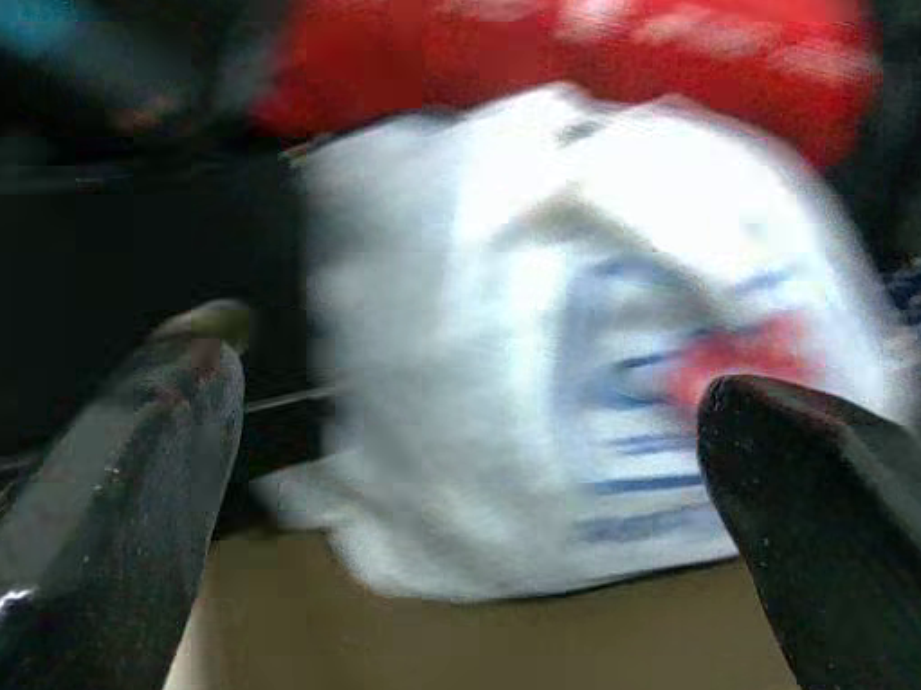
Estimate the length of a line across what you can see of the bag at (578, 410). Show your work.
Actual size ≈ 24.2 cm
Edge pixels: (514, 98), (614, 579)
Size in the image = sqrt((614 - 514)^2 + (579 - 98)^2) = 491 px
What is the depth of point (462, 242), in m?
0.321
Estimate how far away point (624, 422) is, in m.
0.319
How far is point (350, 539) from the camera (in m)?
0.364
